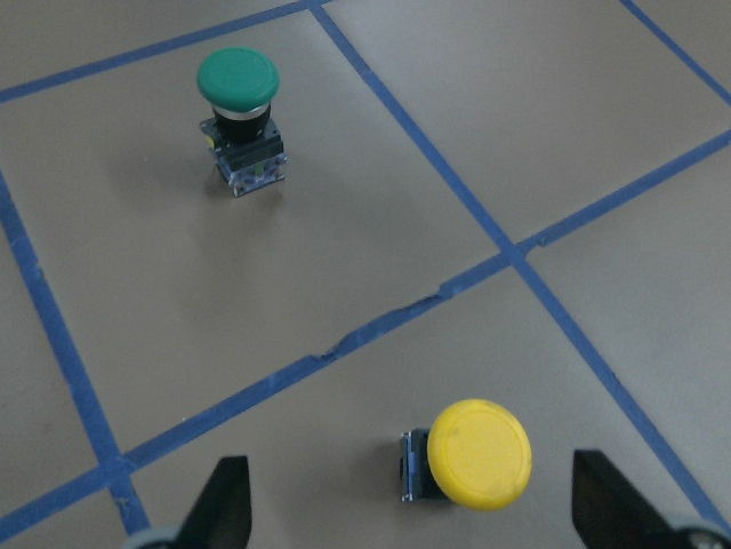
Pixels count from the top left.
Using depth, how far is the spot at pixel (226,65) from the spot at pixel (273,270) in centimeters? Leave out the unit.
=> 10.7
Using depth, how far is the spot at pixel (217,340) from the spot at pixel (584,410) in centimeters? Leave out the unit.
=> 19.6
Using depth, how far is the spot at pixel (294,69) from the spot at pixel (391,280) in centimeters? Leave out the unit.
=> 16.5
